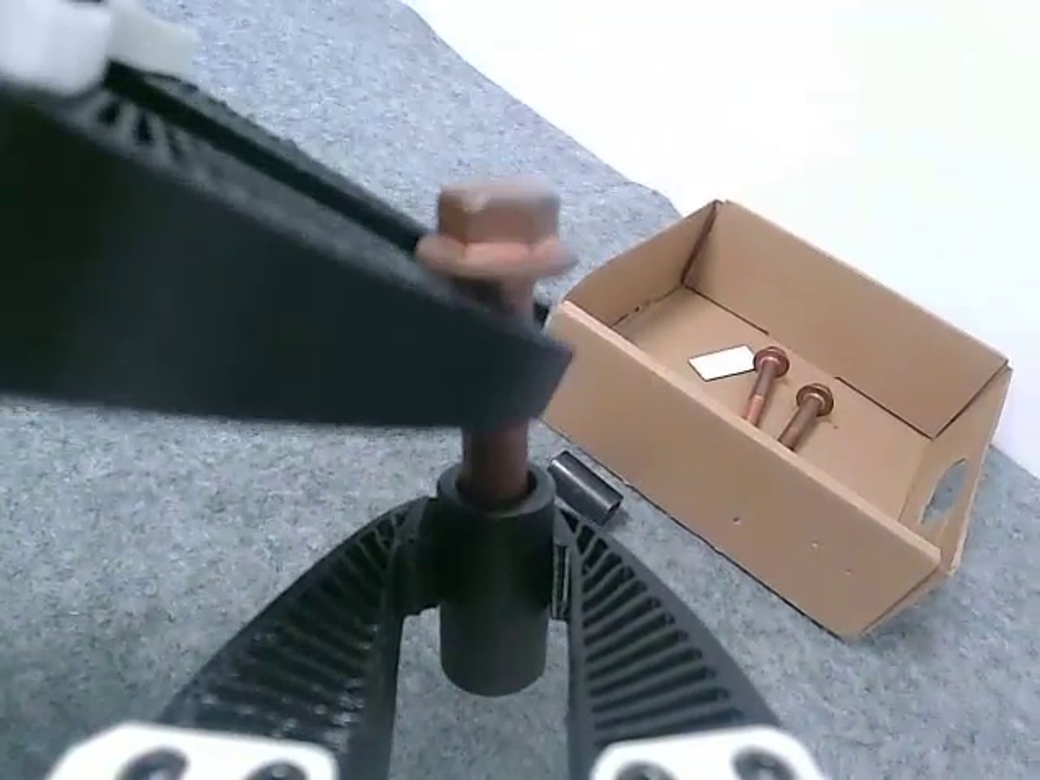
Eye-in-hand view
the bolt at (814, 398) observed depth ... 414 millimeters
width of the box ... 198 millimeters
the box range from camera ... 295 millimeters
